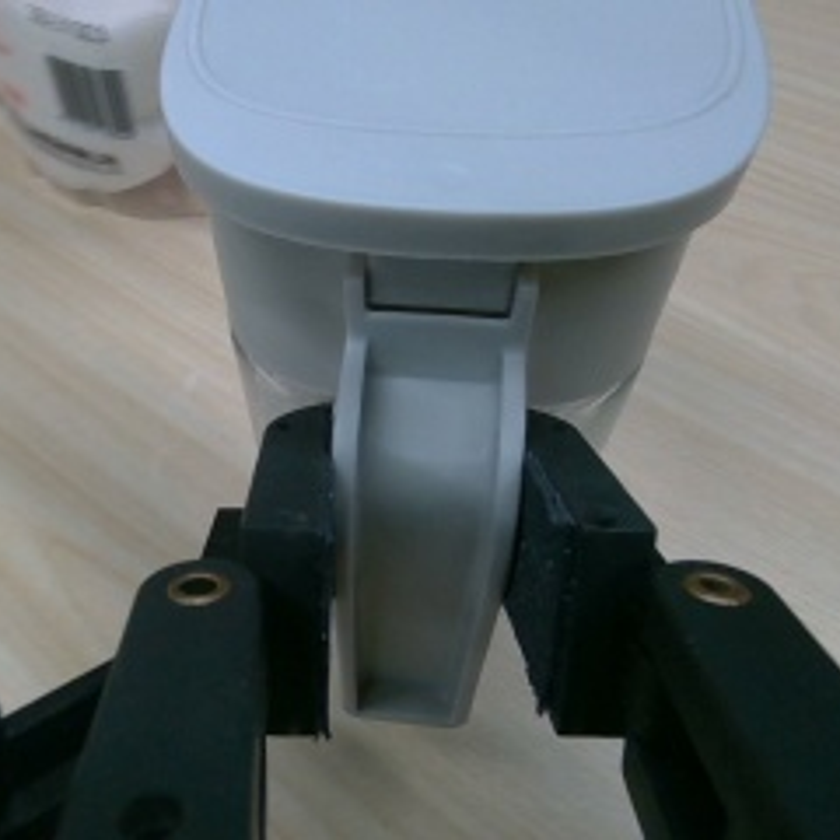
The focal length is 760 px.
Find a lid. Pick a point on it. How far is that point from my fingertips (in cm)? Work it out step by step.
Where the fingertips would meet: at (409, 464), depth ≈ 11.2 cm
Lid: at (488, 131), depth ≈ 7.7 cm
Ahead = object depth − fingertip depth = 7.7 − 11.2 = -3.5 cm
Right of the fingertips ≈ 0.5 cm
Down from the fingertips ≈ -3.6 cm
Distance = √(ahead² + right² + down²) = √((-3.5)² + 0.5² + (-3.6)²) = 5.0 cm
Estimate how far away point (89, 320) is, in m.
0.227
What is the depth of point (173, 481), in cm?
19.3
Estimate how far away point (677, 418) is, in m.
0.200
